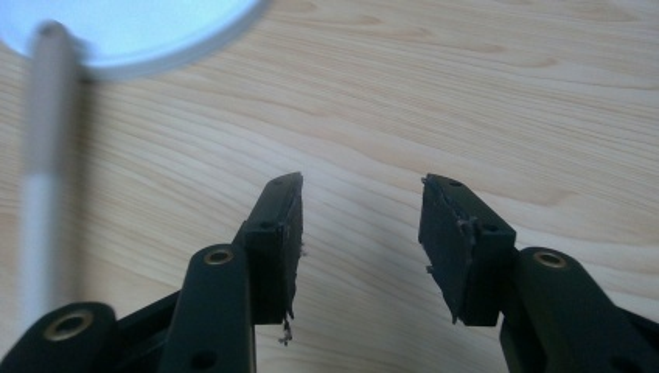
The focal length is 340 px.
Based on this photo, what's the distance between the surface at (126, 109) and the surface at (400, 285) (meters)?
0.189

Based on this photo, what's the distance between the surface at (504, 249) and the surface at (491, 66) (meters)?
0.183

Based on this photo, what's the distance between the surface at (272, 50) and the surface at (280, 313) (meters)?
0.195

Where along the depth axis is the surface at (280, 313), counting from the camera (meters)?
0.078

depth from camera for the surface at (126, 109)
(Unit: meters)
0.207

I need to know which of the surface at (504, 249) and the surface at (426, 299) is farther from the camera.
surface at (426, 299)

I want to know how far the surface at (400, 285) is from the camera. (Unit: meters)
0.151

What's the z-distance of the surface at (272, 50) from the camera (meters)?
0.228

